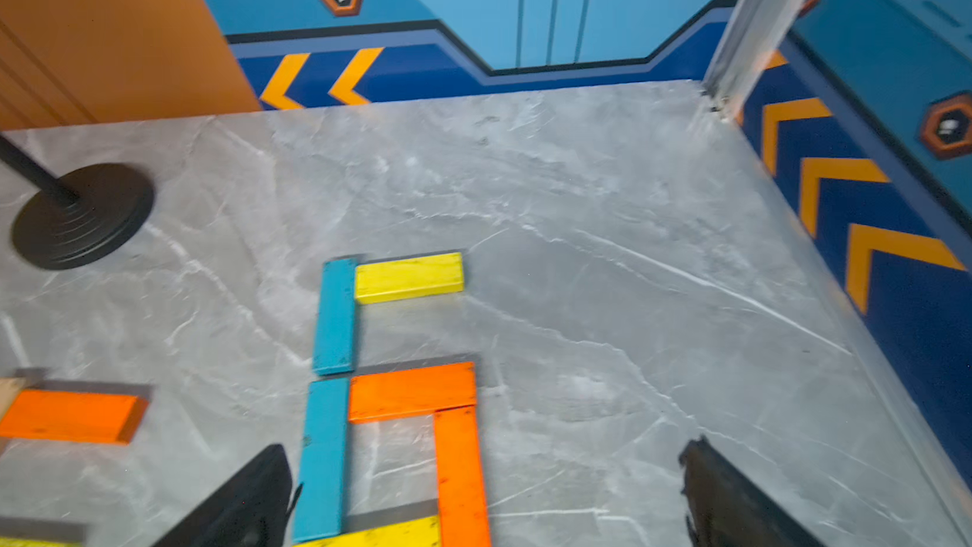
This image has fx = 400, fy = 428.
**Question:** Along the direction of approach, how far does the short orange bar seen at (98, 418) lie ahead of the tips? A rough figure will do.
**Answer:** 13 cm.

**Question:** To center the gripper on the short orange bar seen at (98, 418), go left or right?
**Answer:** Left.

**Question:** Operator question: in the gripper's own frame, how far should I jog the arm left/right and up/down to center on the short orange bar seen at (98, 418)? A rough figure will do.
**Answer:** Left: 28 cm; down: 14 cm.

